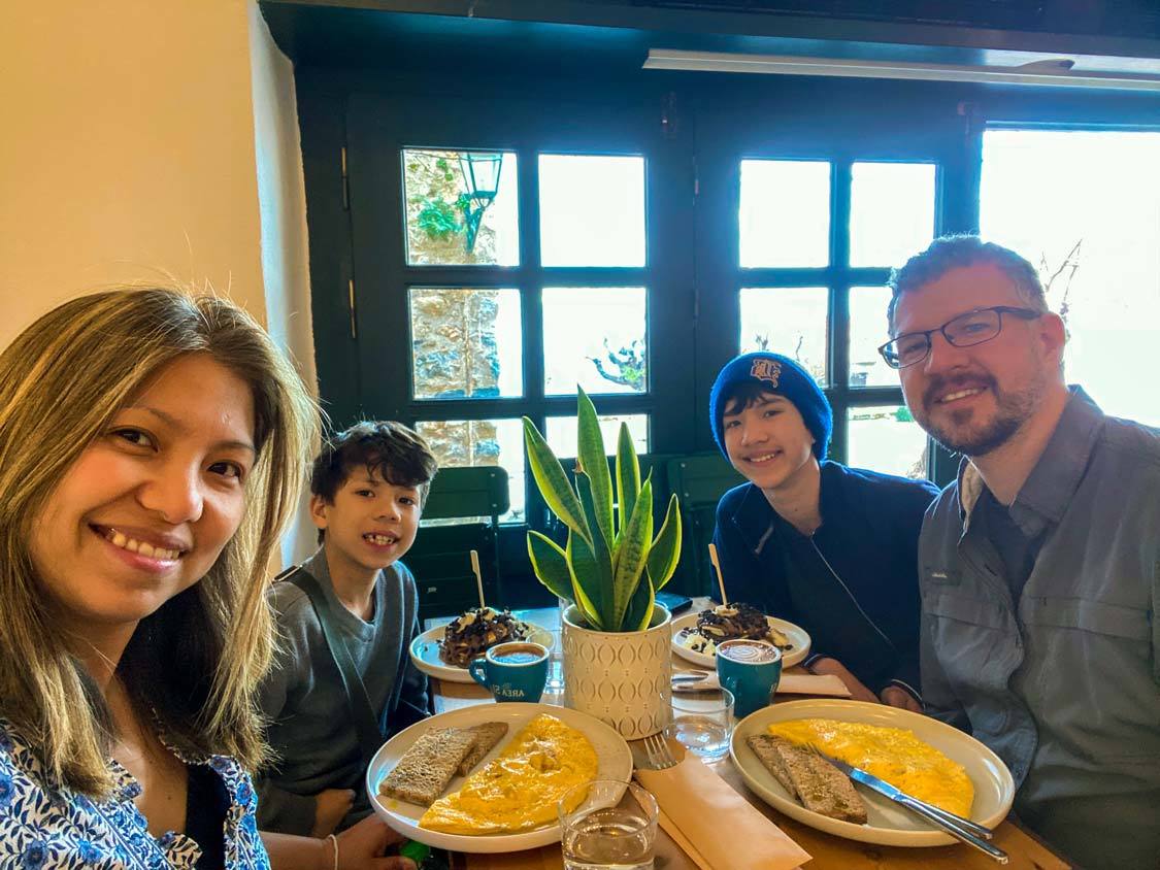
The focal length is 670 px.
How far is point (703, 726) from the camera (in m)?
1.128
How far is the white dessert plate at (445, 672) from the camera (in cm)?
154.1
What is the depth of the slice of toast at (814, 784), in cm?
95.3
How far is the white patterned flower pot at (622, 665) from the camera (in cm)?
111.8
